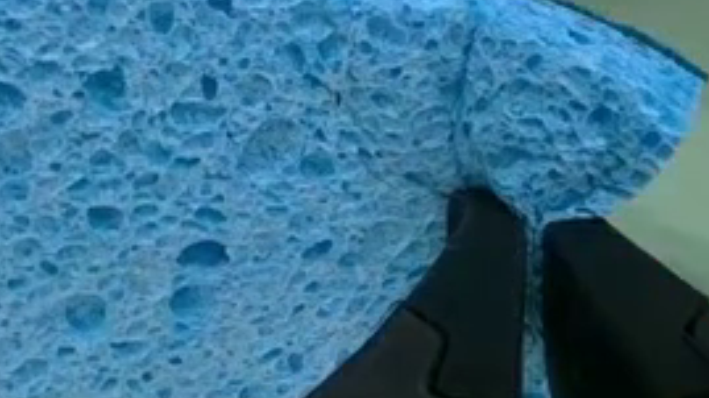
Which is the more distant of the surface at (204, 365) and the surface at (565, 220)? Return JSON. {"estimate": "surface at (204, 365)"}
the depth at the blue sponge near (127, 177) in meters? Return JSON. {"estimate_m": 0.12}
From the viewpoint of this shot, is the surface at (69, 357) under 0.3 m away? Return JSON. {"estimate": true}
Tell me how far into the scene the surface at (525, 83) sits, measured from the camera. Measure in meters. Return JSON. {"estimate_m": 0.10}
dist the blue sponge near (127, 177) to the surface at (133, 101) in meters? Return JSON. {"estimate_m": 0.01}
